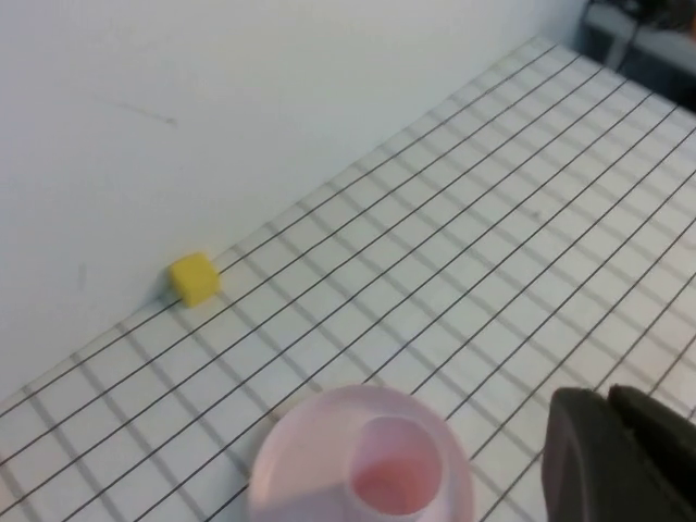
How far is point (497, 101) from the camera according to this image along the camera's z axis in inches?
36.03

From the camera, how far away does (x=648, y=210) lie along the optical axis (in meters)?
0.784

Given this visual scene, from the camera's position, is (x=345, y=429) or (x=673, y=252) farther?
(x=673, y=252)

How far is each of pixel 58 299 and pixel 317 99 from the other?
30.9 cm

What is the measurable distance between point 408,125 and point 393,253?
0.214 meters

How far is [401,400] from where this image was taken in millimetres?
602

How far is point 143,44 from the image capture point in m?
0.478

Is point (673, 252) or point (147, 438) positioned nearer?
point (147, 438)

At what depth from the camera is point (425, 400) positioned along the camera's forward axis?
609mm

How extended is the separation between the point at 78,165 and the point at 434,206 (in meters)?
0.408

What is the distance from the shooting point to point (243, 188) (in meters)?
0.670

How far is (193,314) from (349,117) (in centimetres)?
27.5

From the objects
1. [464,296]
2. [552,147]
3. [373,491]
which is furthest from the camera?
[552,147]

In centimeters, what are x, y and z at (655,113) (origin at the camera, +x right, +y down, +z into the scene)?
(41.4, -21.0, 90.7)

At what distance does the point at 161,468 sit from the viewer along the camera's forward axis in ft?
1.849

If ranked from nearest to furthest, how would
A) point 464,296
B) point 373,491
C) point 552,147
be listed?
point 373,491, point 464,296, point 552,147

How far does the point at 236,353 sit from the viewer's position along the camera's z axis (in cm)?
63.6

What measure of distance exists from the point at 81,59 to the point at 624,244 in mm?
584

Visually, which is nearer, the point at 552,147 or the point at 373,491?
the point at 373,491

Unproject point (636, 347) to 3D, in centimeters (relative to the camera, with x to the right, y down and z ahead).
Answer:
(28.1, 7.9, 65.6)

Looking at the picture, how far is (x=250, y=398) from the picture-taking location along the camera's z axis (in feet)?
1.986

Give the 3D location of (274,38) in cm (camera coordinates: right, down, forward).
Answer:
(-6.5, -19.7, 57.2)

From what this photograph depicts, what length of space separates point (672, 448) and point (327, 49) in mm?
594
